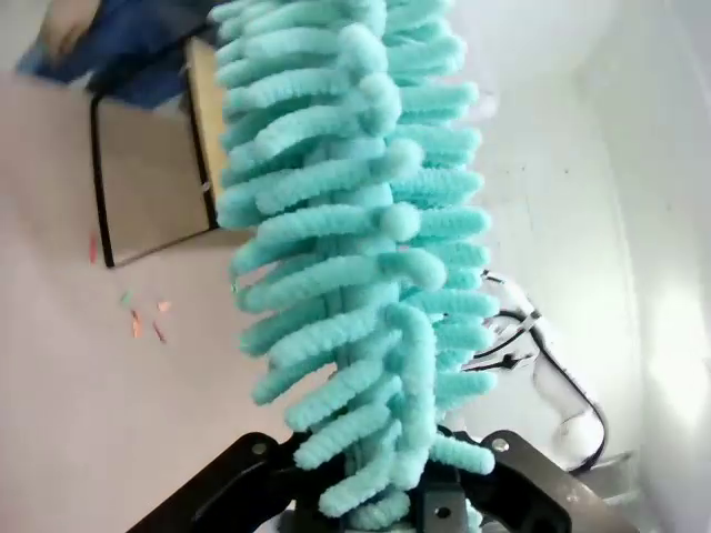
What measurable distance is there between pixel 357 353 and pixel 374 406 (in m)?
0.013

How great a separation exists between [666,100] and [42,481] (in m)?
2.509

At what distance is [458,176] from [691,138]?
212.1cm

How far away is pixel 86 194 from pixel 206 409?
1.007ft

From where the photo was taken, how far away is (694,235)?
149.0 cm

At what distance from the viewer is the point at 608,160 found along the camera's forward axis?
231.1cm

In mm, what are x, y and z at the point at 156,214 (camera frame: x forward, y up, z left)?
(471, 95, 271)

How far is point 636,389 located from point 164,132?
2.995 meters

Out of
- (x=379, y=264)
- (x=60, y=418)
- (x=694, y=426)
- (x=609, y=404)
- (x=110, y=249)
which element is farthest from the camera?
(x=609, y=404)

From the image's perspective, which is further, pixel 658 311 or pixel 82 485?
pixel 658 311

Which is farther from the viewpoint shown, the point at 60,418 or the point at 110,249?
the point at 110,249

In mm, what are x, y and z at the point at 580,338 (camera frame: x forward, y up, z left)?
(2449, -345, -1475)

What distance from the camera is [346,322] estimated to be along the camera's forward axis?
0.281 ft

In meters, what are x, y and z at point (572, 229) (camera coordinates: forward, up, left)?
(2.460, 0.395, -1.420)

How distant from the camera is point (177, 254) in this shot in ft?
1.659

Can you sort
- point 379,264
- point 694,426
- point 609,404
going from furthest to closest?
point 609,404
point 694,426
point 379,264

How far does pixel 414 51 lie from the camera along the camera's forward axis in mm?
89

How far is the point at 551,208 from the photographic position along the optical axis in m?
2.504

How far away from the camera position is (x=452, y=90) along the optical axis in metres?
0.091

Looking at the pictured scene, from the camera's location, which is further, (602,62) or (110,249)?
(602,62)

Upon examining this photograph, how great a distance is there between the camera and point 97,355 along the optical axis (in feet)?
1.111

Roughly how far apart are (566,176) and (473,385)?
2.839m

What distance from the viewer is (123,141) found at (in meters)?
0.422
